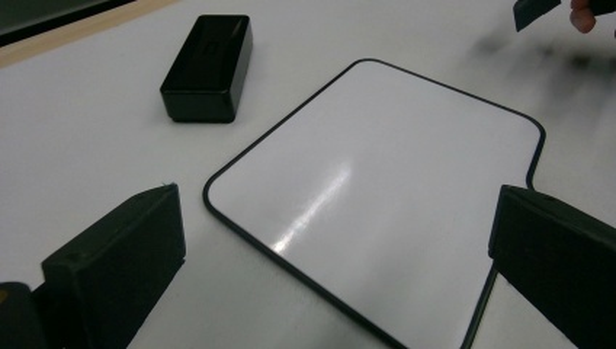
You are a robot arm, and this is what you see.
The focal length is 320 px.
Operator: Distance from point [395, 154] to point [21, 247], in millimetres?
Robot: Somewhere around 227 millimetres.
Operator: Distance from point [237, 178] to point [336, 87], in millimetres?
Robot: Somewhere around 119 millimetres.
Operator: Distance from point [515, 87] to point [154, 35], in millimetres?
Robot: Somewhere around 352 millimetres.
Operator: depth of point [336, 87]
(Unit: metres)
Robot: It's 0.263 metres away.
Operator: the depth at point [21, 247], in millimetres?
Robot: About 172 millimetres.
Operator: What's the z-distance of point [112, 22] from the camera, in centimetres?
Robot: Somewhere near 34.5 centimetres.
